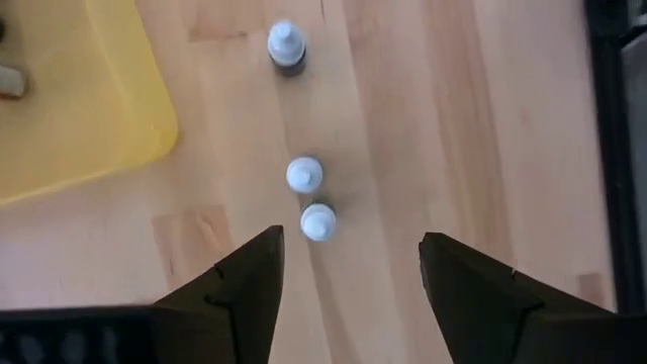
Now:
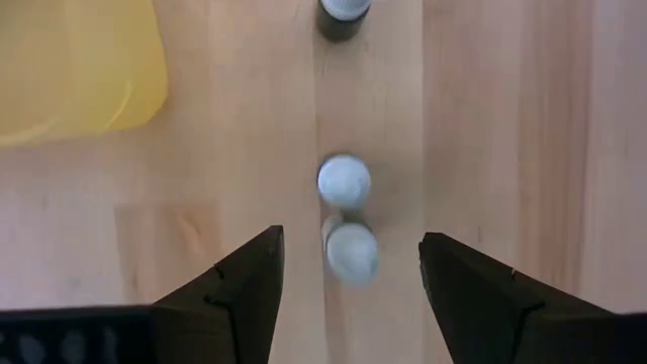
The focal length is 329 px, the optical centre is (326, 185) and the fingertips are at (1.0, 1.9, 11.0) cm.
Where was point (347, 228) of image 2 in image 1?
[312, 207]
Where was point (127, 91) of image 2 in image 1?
[158, 134]
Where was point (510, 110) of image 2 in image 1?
[427, 107]
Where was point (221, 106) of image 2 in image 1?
[217, 135]
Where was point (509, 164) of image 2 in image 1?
[434, 147]
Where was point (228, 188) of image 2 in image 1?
[230, 193]
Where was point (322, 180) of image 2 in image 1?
[290, 177]
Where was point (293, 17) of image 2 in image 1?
[258, 65]
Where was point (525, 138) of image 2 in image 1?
[443, 126]
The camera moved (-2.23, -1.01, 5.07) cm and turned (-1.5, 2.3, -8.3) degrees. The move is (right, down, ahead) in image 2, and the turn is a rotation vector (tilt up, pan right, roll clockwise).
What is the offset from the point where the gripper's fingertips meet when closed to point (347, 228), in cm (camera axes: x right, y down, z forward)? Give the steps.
In image 1: (312, 207)
Lens distortion: small
Without the rotation = (312, 207) rotated by (1.5, -2.3, 8.3) degrees = (296, 195)
Parallax in x = 296 - 347 = -51 px
Pixels from centre = 296 - 326 = -30 px
Depth = (focal length * move right - pixels from centre * move ahead) / parallax = (329 * (-2.23) - (-30) * 5.07) / (-51) = (-733.67 - (-152.1)) / (-51) = -581.57 / (-51) = 11.4 cm
Right of the camera = (x - centre x) * depth / focal length = (347 - 326) * 11.4 / 329 = 0.7 cm
Down from the camera = (y - centre y) * depth / focal length = (228 - 185) * 11.4 / 329 = 1.5 cm
Offset = (right, down, depth) - fingertips = (0.7, 1.5, 11.4) - (1.0, 1.9, 11.0) = (-0.3, -0.4, 0.4) cm
Would the fingertips close on that exact spot? maybe
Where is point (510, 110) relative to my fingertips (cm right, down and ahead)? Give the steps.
In image 1: (427, 107)
Lens distortion: small
Without the rotation = (427, 107) rotated by (1.5, -2.3, 8.3) degrees = (424, 113)
Parallax in x = 424 - 510 = -86 px
Pixels from centre = 424 - 326 = 98 px
Depth = (focal length * move right - pixels from centre * move ahead) / parallax = (329 * (-2.23) - 98 * 5.07) / (-86) = (-733.67 - 496.86) / (-86) = -1230.53 / (-86) = 14.3 cm
Right of the camera = (x - centre x) * depth / focal length = (510 - 326) * 14.3 / 329 = 8.0 cm
Down from the camera = (y - centre y) * depth / focal length = (110 - 185) * 14.3 / 329 = -3.3 cm
Offset = (right, down, depth) - fingertips = (8.0, -3.3, 14.3) - (1.0, 1.9, 11.0) = (7.0, -5.2, 3.3) cm
Would the fingertips close on that exact spot? no
